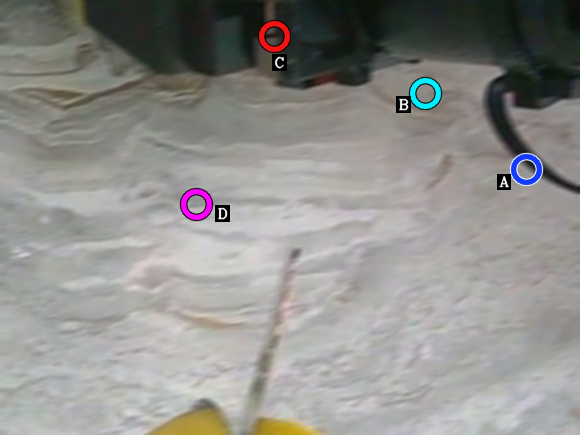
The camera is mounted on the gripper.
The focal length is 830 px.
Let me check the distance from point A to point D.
18.5 cm

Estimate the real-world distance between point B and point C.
19.0 cm

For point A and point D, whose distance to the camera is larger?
Point A

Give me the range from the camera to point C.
17.5 cm

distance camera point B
35.5 cm

